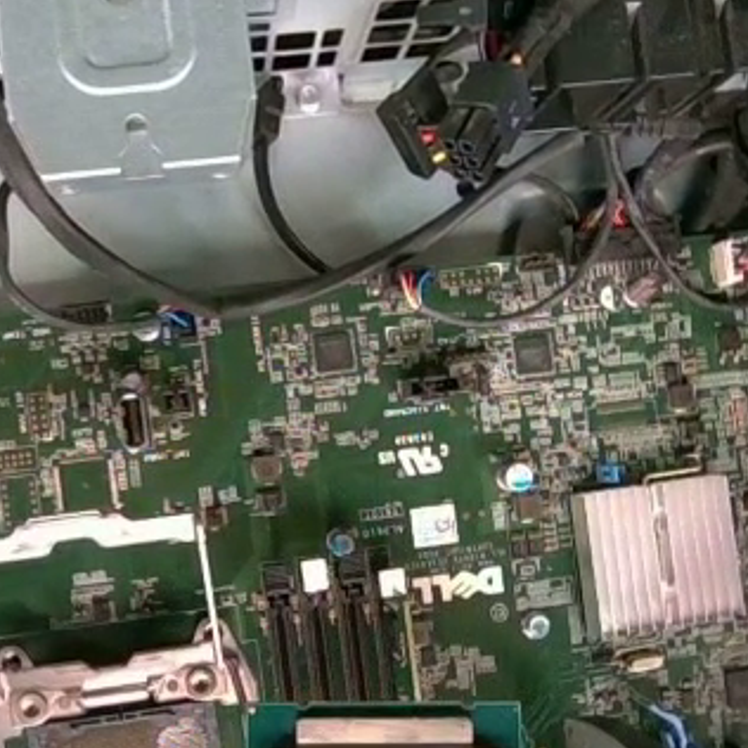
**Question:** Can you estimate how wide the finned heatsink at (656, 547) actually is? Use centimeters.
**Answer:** 4.5 cm

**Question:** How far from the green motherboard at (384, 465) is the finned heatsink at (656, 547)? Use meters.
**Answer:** 0.081 m

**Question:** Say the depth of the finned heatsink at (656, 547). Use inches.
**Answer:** 10.5 in

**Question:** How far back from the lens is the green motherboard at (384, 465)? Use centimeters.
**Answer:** 27.0 cm

